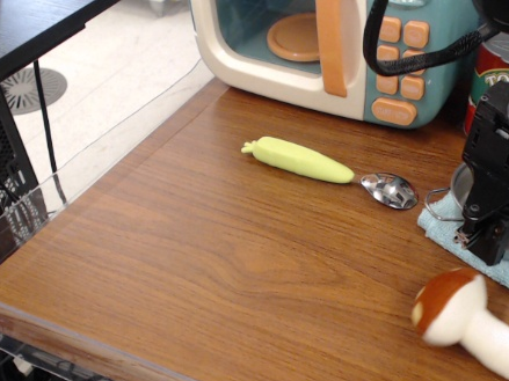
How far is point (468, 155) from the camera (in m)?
0.43
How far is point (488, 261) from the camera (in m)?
0.45
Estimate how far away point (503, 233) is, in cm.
42.6
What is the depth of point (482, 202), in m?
0.41
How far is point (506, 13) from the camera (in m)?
0.28
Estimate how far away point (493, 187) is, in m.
0.42
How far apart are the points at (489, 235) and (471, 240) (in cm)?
1.8
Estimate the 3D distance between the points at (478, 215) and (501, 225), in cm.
2.5
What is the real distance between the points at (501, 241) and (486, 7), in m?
0.18
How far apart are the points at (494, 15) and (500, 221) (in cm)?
15.9
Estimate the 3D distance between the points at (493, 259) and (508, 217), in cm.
4.0
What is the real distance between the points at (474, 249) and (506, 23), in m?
0.19
